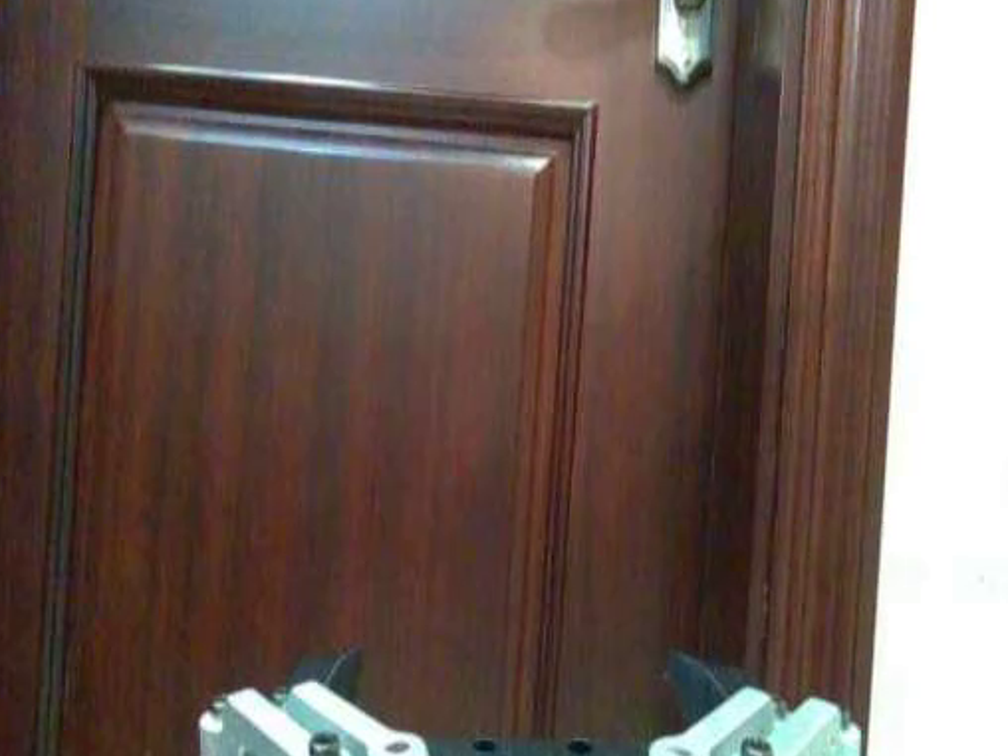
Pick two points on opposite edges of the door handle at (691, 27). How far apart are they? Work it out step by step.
Physical size ≈ 4.3 cm
Edge pixels: (657, 27), (711, 27)
Size in the image = 711 - 657 = 54 px
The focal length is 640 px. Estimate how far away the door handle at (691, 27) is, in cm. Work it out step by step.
Distance from the camera = focal length · physical size / size in the image = 640 · 4.3 / 54 = 51.0 cm
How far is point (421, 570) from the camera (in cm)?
54.4
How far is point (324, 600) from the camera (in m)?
0.55
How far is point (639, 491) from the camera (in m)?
0.54
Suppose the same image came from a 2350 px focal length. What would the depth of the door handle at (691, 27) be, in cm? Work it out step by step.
Distance from the camera = focal length · physical size / size in the image = 2350 · 4.3 / 54 = 187.1 cm
